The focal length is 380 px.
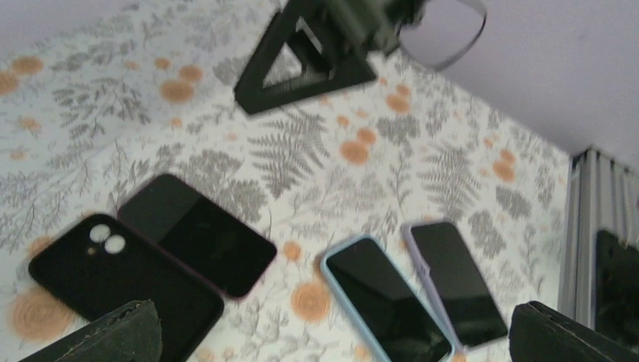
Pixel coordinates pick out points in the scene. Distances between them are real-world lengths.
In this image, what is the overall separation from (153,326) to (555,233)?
1.903 feet

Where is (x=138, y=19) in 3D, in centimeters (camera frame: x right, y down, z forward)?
(-25.5, -22.7, 53.3)

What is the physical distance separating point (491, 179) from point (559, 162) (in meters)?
0.184

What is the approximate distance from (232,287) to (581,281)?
454mm

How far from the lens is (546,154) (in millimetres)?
641

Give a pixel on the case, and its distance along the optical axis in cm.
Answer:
(125, 287), 32.0 cm

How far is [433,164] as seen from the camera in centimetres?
53.6

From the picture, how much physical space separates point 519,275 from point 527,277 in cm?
1.2

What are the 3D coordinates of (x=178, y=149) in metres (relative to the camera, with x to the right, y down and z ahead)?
(-0.158, -0.035, 0.425)

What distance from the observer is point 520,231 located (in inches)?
20.09

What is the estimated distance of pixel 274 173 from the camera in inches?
17.46

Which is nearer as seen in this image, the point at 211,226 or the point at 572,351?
the point at 572,351

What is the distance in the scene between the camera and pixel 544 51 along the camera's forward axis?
2.089 ft

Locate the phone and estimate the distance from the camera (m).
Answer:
(196, 234), 0.364 m

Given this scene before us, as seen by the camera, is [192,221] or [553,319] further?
[192,221]

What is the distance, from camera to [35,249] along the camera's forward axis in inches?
12.70

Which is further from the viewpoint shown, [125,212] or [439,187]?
[439,187]

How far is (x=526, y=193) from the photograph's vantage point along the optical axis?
0.561 meters

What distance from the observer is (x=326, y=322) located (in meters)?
0.358
